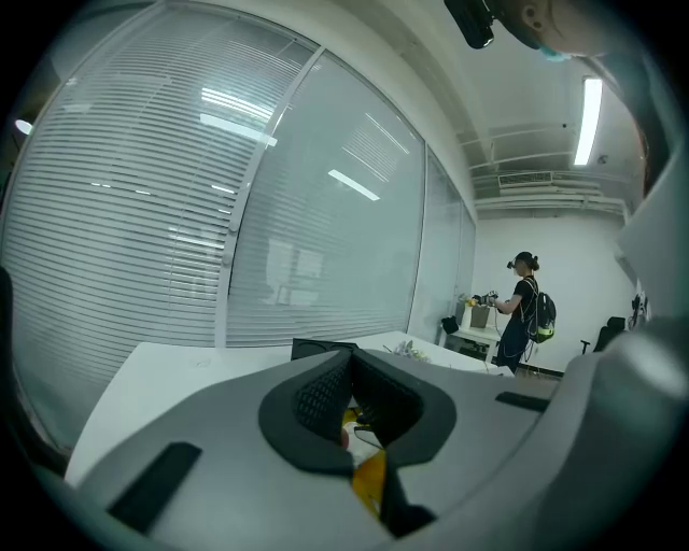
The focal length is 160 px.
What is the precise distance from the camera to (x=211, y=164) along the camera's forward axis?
34.7 cm

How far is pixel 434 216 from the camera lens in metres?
1.203

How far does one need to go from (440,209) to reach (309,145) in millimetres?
1251

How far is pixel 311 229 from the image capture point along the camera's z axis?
23.13 inches

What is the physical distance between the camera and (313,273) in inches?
24.07

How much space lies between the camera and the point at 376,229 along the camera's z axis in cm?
79.7

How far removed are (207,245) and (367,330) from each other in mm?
781

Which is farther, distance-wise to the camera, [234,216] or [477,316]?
[477,316]

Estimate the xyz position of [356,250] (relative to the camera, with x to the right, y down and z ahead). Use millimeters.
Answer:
(47, -105, 732)

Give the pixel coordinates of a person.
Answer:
(528,307)

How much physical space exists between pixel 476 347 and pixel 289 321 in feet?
9.971

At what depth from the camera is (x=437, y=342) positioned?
1527mm

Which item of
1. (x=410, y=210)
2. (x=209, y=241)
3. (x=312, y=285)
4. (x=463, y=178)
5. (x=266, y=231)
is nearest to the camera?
(x=209, y=241)

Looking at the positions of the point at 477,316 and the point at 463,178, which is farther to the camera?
the point at 463,178

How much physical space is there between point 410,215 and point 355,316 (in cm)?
72.2

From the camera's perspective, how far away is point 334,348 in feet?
1.436

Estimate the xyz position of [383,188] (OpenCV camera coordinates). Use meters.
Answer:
(0.201, -0.456, 0.807)

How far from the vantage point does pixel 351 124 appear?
2.093 ft
